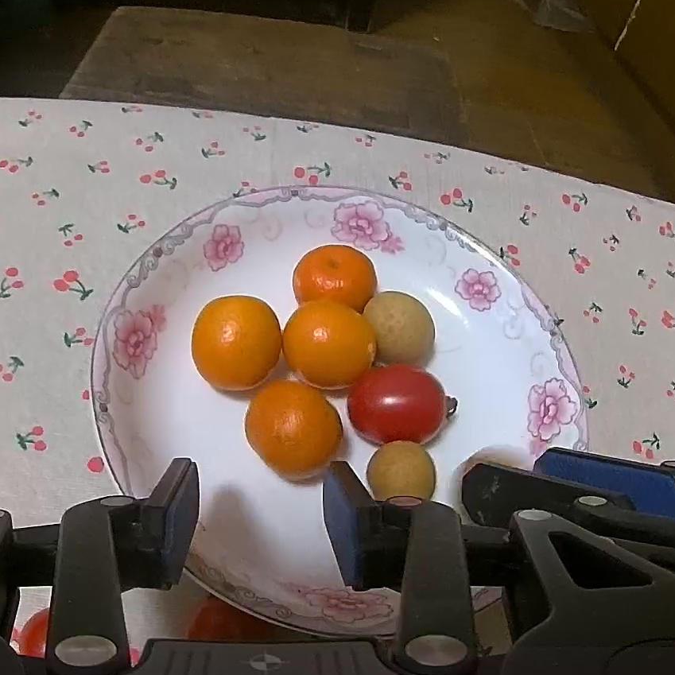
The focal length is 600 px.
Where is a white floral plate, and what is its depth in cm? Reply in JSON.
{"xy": [521, 311], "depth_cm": 24.2}
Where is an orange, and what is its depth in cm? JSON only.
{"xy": [292, 428], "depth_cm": 19.4}
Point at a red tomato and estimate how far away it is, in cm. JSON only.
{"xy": [396, 404], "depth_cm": 20.7}
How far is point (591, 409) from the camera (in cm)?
25.4
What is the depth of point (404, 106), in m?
0.387
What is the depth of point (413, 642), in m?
0.063
